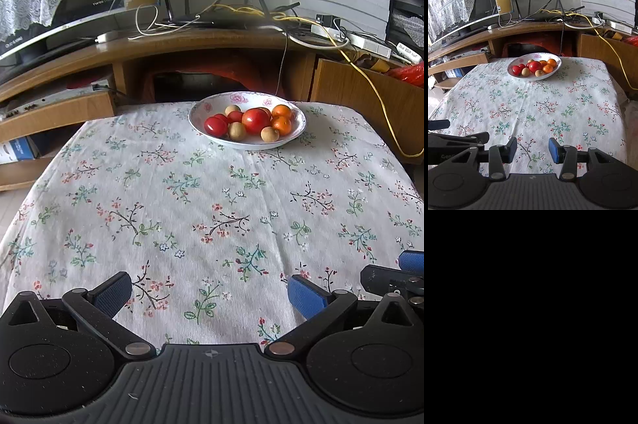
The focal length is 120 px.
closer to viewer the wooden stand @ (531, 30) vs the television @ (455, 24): the wooden stand
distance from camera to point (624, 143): 177 millimetres
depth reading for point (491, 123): 279 millimetres
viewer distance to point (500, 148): 92 millimetres
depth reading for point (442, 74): 816 millimetres
